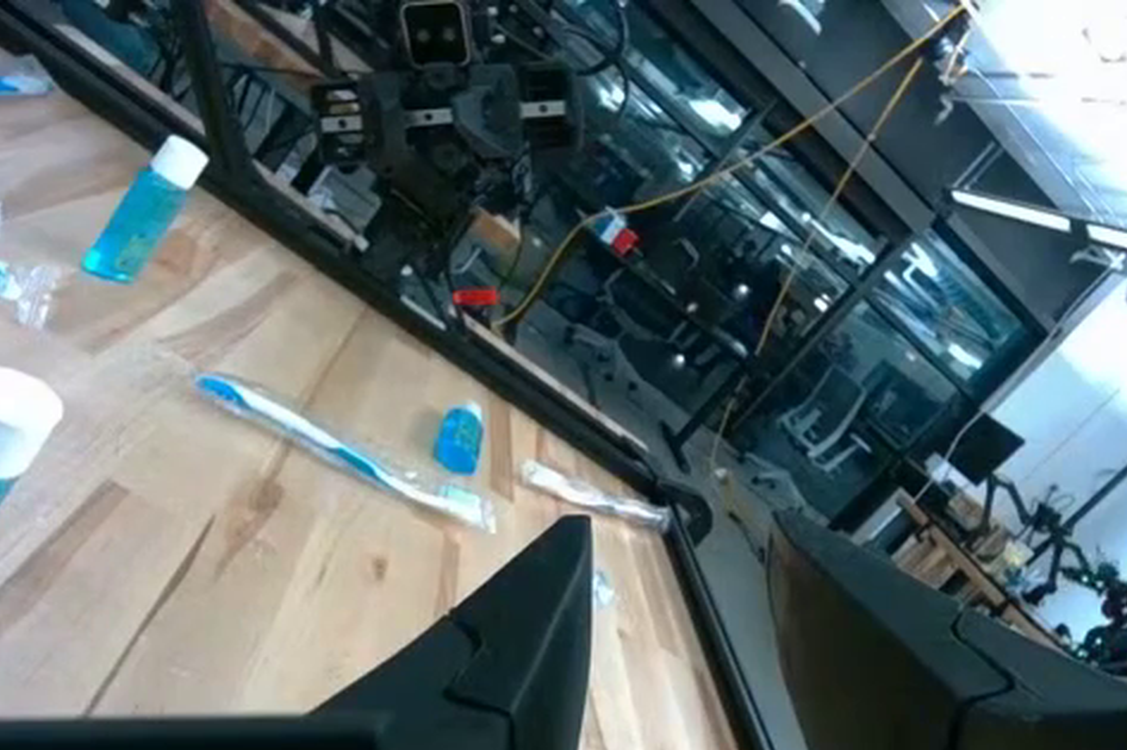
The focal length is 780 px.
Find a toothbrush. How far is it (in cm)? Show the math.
Location: (458, 501)
Edge pixels: (196, 379), (493, 521)
Span in pixels = sqrt((493 - 196)^2 + (521 - 379)^2) = 329 px
Real span: about 20.0 cm
Distance = focal length * real span / span in pixels = 780 * 20.0 / 329 = 47.4 cm
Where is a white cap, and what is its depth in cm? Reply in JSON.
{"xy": [1, 413], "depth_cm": 19.3}
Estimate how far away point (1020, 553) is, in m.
3.700
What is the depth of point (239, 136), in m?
0.659
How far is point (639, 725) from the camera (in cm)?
46.6
